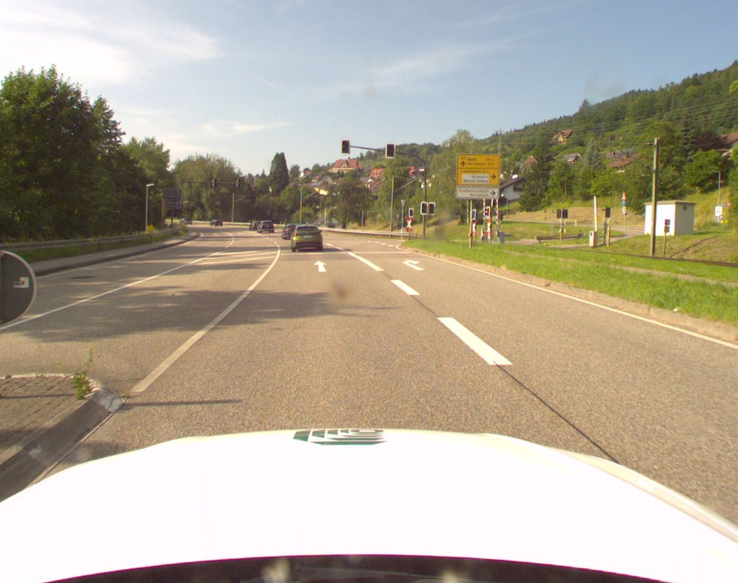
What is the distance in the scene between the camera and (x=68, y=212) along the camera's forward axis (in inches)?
1238

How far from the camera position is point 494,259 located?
18058 mm

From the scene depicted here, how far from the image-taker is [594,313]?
31.0 ft

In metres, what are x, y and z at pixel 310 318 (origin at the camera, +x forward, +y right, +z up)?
(8.88, -0.98, -0.40)

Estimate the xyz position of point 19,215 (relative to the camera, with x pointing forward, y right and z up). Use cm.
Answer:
(2925, -1968, 414)

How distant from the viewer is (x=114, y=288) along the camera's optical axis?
13002 mm

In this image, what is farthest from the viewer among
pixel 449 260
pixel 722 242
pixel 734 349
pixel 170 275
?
pixel 722 242

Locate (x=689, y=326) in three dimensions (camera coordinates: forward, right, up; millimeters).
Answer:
(8315, 4513, -445)

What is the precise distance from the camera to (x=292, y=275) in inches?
631

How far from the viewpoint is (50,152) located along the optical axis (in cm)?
2958

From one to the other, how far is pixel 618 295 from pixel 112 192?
49074 millimetres

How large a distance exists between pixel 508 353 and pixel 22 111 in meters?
31.8

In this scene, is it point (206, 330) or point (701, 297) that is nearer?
point (206, 330)

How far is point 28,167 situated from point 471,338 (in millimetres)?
31116

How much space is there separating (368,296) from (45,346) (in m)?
6.16

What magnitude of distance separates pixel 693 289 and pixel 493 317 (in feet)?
15.1

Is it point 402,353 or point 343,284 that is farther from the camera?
point 343,284

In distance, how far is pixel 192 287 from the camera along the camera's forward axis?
13.2 meters

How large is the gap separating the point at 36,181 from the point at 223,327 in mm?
27100

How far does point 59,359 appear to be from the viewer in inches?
242

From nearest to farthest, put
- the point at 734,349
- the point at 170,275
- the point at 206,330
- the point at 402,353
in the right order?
the point at 402,353
the point at 734,349
the point at 206,330
the point at 170,275

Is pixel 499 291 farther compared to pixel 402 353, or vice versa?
pixel 499 291

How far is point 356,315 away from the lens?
9.08m
